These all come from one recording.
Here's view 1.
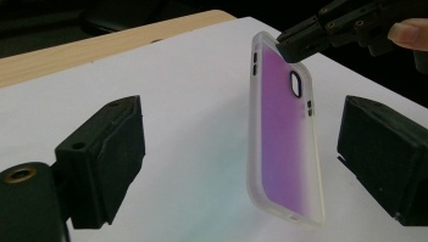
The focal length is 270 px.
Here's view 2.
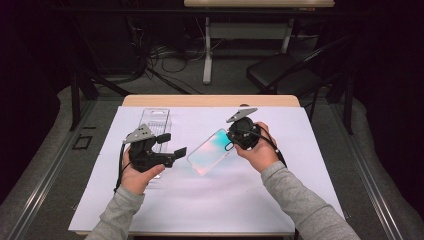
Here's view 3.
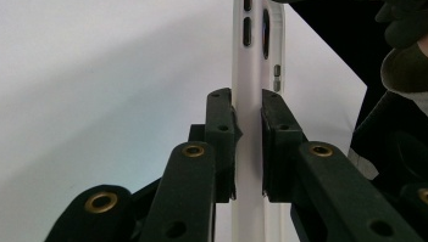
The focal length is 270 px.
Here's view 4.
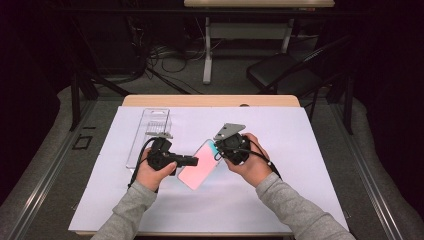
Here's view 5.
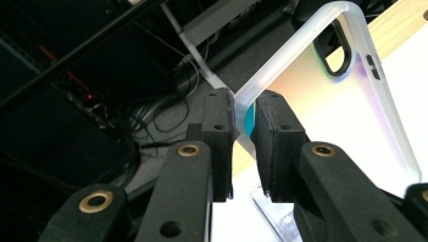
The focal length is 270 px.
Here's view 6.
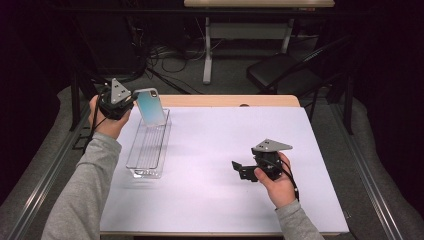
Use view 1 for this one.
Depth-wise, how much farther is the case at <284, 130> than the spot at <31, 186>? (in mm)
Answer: 141 millimetres
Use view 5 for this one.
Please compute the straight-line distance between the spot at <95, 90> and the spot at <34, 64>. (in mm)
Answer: 350 millimetres
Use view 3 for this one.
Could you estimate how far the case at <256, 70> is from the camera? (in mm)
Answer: 101 millimetres
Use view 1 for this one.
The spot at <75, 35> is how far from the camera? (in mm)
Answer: 1541 millimetres
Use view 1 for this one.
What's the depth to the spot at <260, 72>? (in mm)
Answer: 191 millimetres
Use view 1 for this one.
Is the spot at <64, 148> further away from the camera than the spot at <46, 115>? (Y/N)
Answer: N
